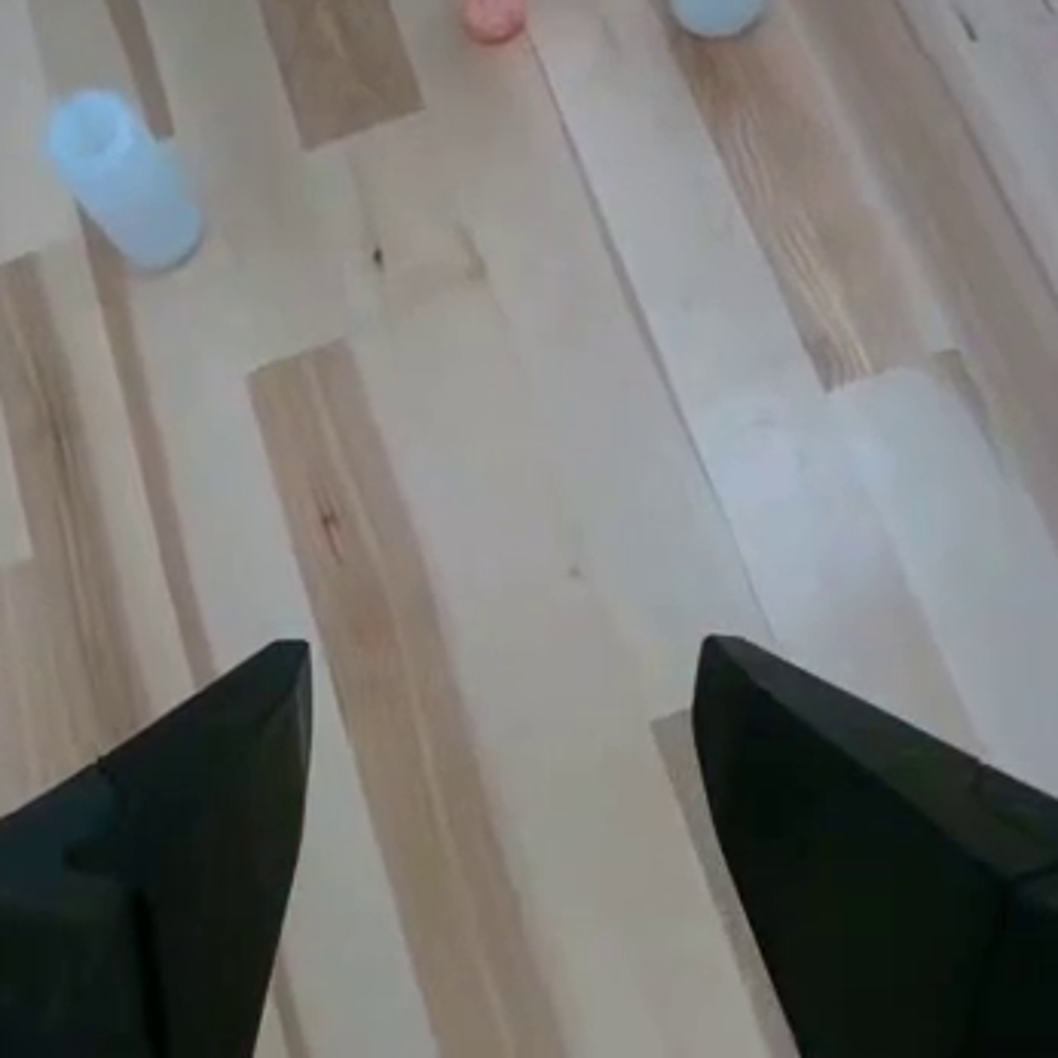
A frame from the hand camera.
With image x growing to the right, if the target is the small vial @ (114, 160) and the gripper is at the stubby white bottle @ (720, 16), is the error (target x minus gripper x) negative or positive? negative
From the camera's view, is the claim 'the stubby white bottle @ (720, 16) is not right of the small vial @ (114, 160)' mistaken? yes
